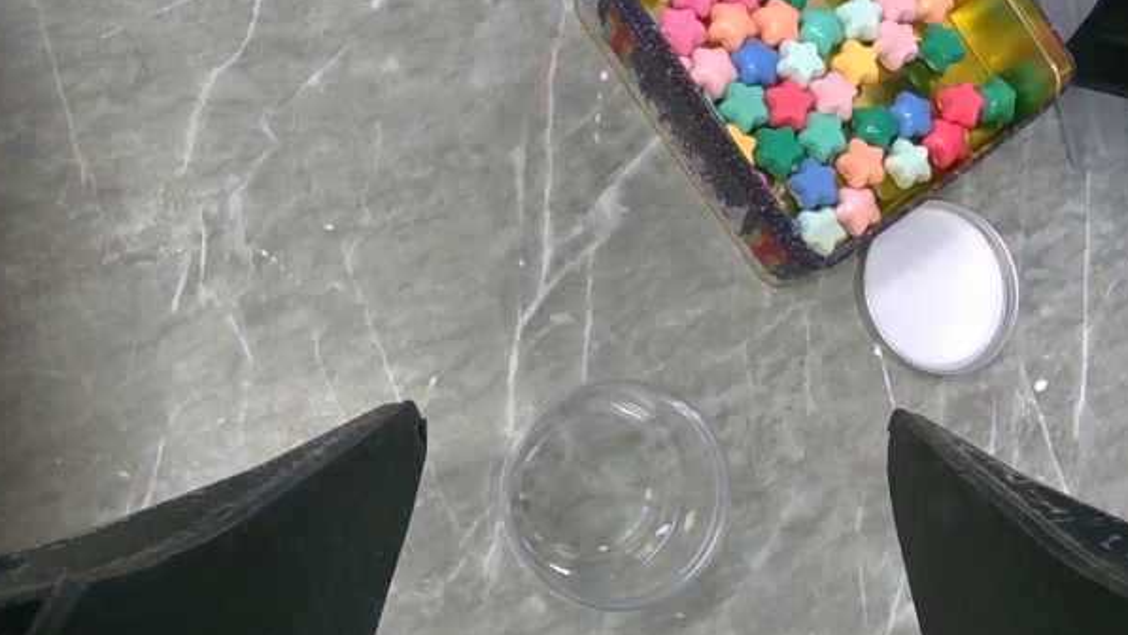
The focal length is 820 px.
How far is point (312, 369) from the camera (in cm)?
32.3
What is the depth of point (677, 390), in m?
0.36
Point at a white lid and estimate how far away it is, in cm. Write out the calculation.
Position in the image: (936, 288)
Opposite edges: (893, 226), (991, 360)
Size in pixels = √((991 - 893)² + (360 - 226)²) = 166 px
Physical size ≈ 8.3 cm
Distance = focal length · physical size / size in pixels = 820 · 8.3 / 166 = 41.0 cm
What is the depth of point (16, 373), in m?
0.30
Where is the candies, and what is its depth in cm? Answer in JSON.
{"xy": [813, 59], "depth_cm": 38.0}
